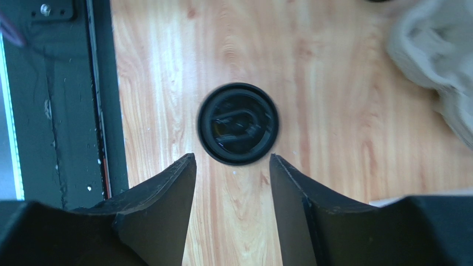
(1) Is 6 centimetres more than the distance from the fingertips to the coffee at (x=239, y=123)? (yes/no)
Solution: no
